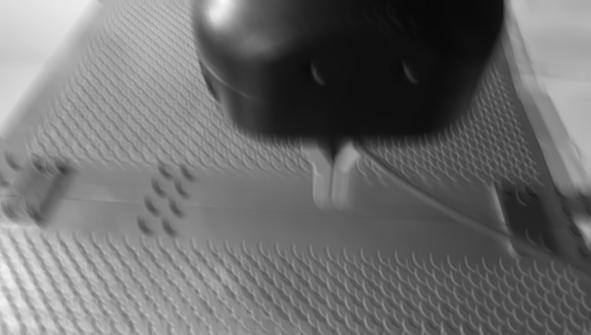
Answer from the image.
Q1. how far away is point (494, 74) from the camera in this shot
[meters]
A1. 0.724m

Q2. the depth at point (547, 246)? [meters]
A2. 0.507m

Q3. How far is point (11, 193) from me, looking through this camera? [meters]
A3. 0.551m

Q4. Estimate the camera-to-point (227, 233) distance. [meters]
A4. 0.517m

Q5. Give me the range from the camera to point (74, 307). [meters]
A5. 0.455m

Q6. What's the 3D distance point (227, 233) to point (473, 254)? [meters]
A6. 0.294m

